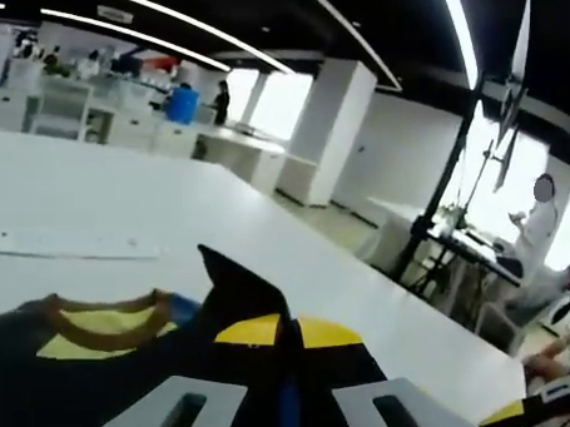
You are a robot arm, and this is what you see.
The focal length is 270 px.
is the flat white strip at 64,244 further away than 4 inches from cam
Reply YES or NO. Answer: YES
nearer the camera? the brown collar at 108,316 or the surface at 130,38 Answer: The brown collar at 108,316 is the nearer one.
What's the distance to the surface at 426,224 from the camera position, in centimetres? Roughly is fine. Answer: 68 centimetres.
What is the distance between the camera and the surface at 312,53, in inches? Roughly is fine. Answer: Close to 171 inches.
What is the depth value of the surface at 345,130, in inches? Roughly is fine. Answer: 169 inches.
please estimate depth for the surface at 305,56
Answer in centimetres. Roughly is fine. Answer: 456 centimetres, roughly.
